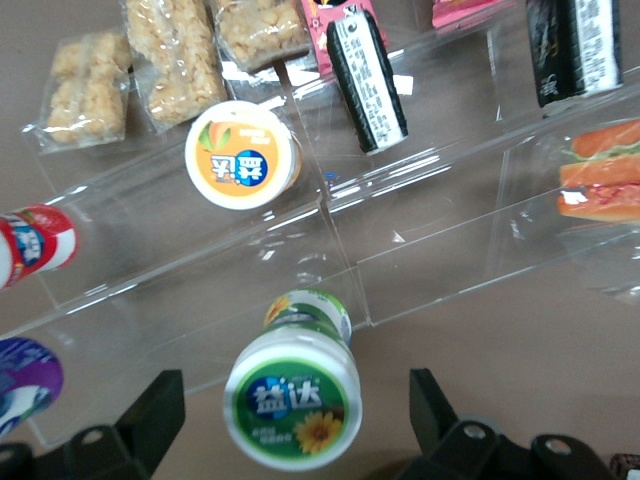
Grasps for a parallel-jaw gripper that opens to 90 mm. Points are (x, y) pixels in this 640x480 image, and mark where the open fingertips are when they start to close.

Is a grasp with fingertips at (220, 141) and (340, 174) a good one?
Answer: No

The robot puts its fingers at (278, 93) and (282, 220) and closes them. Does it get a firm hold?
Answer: Yes

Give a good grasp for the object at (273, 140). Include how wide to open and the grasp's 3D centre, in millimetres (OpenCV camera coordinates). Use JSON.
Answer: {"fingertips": [[242, 222], [264, 91]], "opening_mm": 76, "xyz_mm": [-41, -48, 224]}

